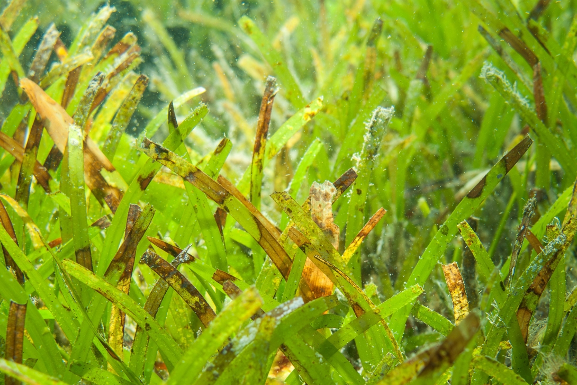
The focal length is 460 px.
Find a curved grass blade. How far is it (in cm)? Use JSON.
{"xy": [453, 223], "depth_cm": 25.2}
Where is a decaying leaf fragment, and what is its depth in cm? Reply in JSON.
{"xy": [91, 151], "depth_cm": 30.5}
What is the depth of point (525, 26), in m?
0.368
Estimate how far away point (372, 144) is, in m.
0.294
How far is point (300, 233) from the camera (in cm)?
23.5
